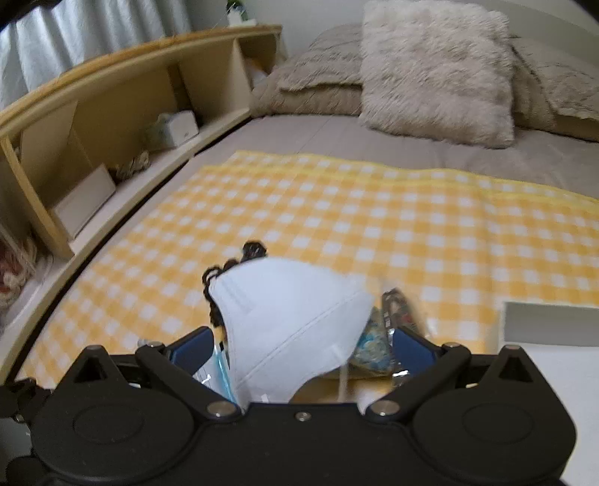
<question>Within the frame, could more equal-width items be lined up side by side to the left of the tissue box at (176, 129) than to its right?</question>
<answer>no</answer>
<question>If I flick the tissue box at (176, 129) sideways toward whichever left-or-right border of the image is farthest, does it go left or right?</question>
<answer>right</answer>
